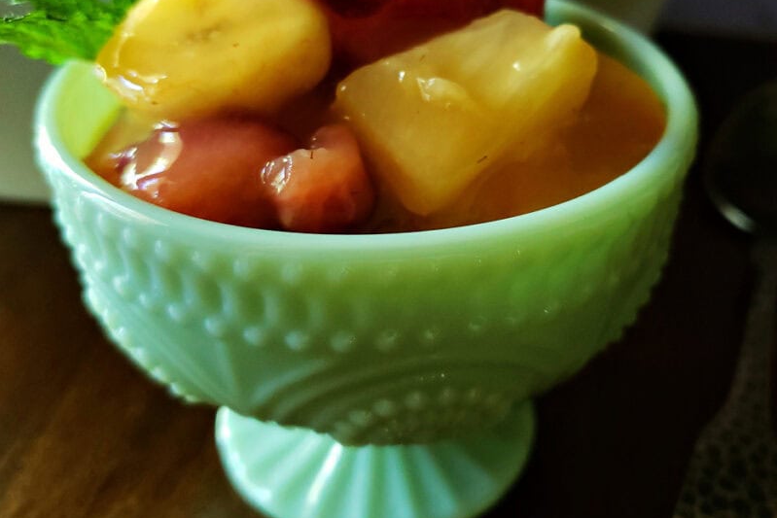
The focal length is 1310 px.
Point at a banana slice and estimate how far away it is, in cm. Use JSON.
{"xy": [218, 45], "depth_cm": 18.1}
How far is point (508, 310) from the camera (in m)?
0.168
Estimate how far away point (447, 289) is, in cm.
16.4
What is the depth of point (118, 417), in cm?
22.5
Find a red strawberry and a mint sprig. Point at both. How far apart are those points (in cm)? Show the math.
Red strawberry: at (204, 169), depth ≈ 17.4 cm
Mint sprig: at (91, 16), depth ≈ 19.3 cm
Gap across the image ≈ 3.0 cm
Depth gap = 19.3 - 17.4 = 1.9 cm
Distance = √(gap across the image² + depth gap²) = √(3.0² + 1.9²) = 3.6 cm
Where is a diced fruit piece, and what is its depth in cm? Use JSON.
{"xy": [464, 103], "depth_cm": 17.7}
